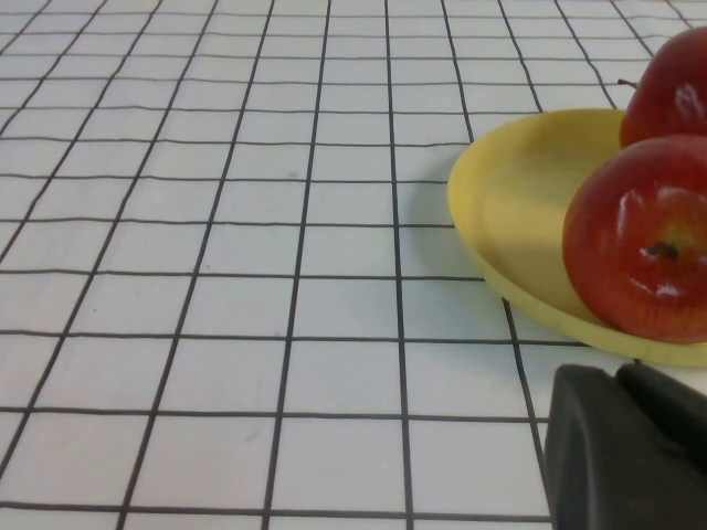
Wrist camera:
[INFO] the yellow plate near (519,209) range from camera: 0.35m
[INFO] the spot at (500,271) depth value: 0.31m
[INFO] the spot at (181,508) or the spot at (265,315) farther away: the spot at (265,315)
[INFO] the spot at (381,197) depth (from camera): 0.37m
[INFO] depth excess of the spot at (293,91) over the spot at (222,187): 0.08m
